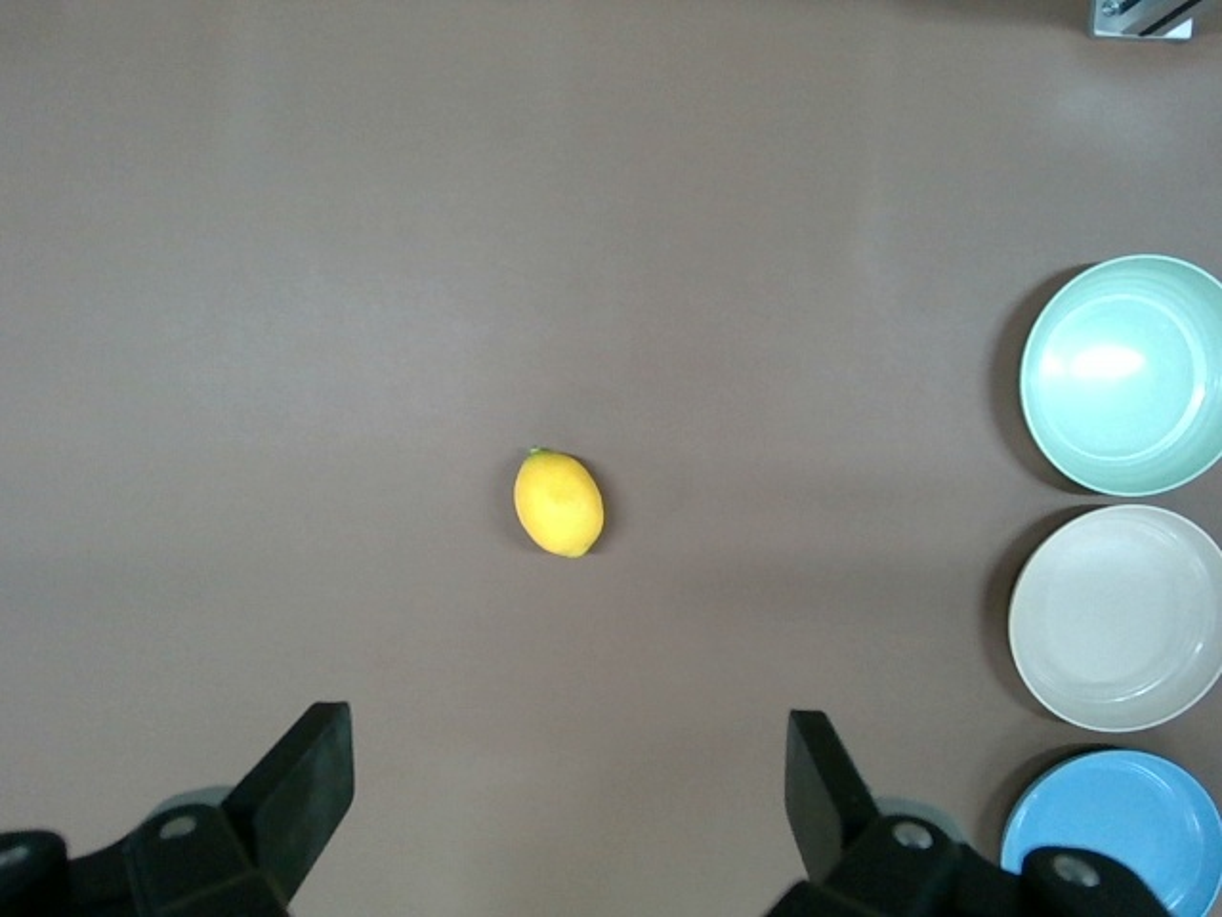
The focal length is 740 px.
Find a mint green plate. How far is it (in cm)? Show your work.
Position in the image: (1121, 358)
Edges: (1120, 258), (1120, 495)
Span in pixels = 495 - 258 = 237 px
Physical span ~ 19.7 cm
Distance from the camera = focal length * physical span / span in pixels = 740 * 19.7 / 237 = 61.5 cm
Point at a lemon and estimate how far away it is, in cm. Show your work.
Position in the image: (558, 501)
Edges: (558, 453), (558, 554)
Span in pixels = 554 - 453 = 101 px
Physical span ~ 8.1 cm
Distance from the camera = focal length * physical span / span in pixels = 740 * 8.1 / 101 = 59.3 cm
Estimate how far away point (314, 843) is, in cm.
13.4
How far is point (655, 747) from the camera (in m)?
0.646
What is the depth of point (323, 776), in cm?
13.7
